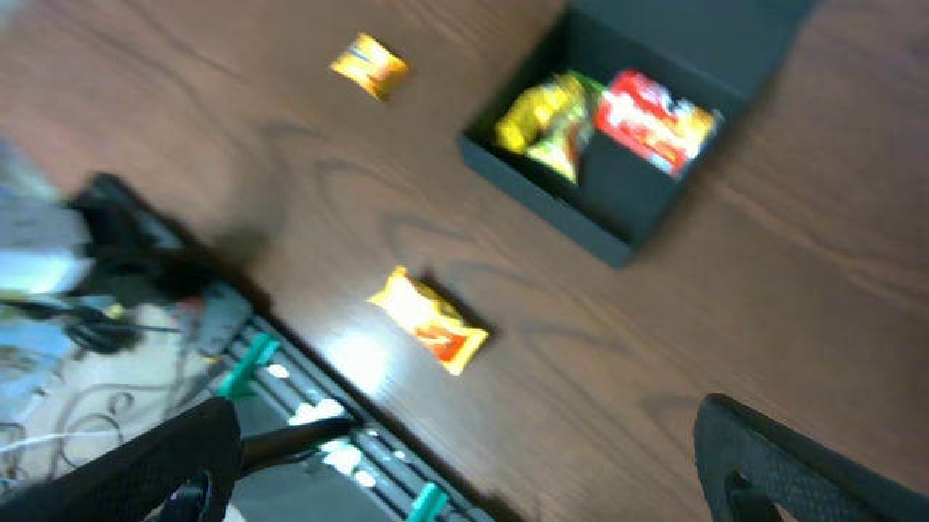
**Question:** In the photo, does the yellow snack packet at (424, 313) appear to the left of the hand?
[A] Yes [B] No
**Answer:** [A]

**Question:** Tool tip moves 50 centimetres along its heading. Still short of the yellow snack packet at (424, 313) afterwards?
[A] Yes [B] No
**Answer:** [B]

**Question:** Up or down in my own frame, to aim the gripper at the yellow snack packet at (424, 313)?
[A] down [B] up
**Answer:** [A]

